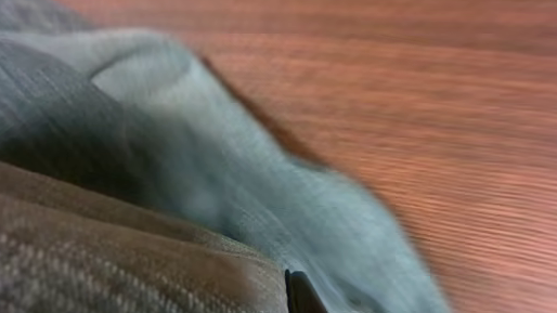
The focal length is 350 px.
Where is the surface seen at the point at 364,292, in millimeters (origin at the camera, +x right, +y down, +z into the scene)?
(36, 56, 143)

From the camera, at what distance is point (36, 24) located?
0.22 metres

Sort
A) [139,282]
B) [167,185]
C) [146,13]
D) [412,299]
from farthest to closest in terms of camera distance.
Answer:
[146,13] > [167,185] > [412,299] > [139,282]

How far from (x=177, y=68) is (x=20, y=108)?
3.56 inches

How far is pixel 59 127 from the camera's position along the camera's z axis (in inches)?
7.41

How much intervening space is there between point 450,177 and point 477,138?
2.1 cm

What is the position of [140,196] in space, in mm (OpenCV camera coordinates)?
(-68, 20, 175)

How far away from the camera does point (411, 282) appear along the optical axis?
0.469ft

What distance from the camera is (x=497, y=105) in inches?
5.96

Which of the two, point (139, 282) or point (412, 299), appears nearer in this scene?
point (139, 282)

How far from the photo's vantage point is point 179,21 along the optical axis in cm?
20.2

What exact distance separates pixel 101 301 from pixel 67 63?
0.17m

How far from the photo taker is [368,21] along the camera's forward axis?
17.4cm

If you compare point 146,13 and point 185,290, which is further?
point 146,13

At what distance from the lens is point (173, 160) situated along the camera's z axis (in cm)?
17.5

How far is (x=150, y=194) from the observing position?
0.572ft

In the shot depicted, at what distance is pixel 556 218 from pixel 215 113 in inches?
6.10

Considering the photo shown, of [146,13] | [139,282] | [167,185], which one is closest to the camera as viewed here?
[139,282]

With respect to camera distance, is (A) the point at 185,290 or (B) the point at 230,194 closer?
(A) the point at 185,290

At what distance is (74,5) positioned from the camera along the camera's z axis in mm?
222

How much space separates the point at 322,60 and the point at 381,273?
104 millimetres

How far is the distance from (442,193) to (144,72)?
6.33 inches

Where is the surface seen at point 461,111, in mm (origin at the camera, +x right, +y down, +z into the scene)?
(82, -20, 155)
